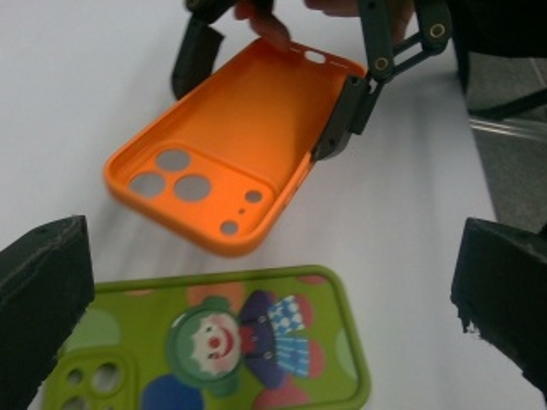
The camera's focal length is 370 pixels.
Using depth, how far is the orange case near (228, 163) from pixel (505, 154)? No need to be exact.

1283mm.

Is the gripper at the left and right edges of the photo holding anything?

No, the jaws at the photo's edges are open and not holding anything.

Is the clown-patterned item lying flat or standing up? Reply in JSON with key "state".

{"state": "lying flat"}

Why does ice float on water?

Ice floats because it is less dense than liquid water.

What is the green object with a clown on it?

It is a phone case.

